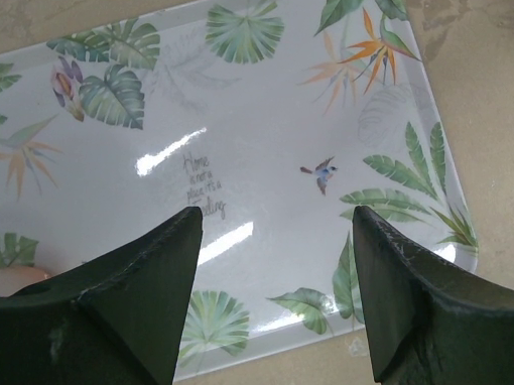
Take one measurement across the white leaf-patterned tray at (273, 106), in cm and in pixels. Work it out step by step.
Actual span ≈ 31.1 cm
Edge pixels: (153, 13), (252, 358)
Span in pixels = √((252 - 153)² + (358 - 13)²) = 359 px
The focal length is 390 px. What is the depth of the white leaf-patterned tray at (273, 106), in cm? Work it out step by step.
Distance = focal length × actual span / span in pixels = 390 × 31.1 / 359 = 33.8 cm
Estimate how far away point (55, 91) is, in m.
0.352
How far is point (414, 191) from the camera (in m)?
0.344
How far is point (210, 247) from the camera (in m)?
0.338
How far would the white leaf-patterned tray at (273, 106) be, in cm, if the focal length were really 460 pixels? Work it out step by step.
Distance = focal length × actual span / span in pixels = 460 × 31.1 / 359 = 39.8 cm
